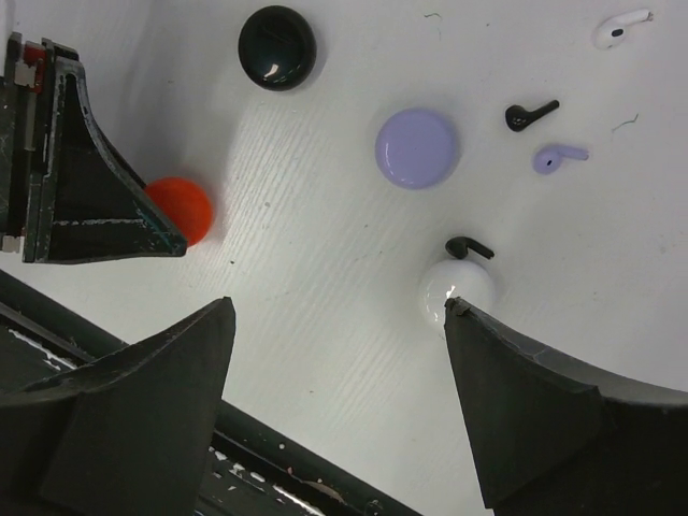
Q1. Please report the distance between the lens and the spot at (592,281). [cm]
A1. 27.3 cm

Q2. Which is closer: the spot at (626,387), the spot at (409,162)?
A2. the spot at (626,387)

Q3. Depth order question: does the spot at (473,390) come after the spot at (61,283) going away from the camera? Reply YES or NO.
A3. NO

